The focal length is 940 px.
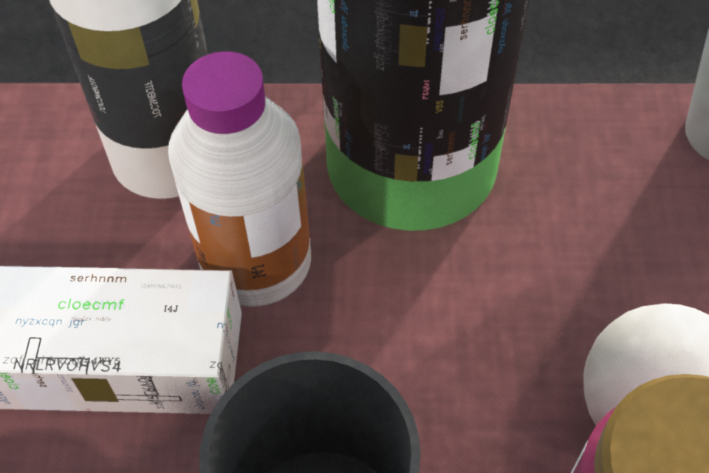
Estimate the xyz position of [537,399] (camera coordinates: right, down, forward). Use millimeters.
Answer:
(80, 71, 412)

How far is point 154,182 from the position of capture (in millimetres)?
464

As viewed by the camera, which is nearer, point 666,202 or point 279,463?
point 279,463

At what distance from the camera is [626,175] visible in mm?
479

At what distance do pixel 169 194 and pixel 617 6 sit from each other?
1253 mm

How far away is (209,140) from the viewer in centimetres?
35.8

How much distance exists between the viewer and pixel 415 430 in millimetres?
308

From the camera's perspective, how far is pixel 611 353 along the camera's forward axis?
1.202 feet

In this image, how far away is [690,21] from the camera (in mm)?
1531

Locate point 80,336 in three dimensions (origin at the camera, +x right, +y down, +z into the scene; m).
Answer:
(-0.113, 0.041, 0.388)

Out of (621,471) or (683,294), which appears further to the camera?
(683,294)

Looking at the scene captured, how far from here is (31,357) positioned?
383 millimetres

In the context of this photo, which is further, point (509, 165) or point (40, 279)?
point (509, 165)

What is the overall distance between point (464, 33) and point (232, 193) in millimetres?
108

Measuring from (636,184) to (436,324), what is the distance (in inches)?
5.17

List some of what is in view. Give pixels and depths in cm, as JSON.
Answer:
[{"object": "bottle", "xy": [241, 179], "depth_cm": 36.5}]

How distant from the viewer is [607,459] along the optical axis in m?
0.266

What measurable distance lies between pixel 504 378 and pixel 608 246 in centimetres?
9.0
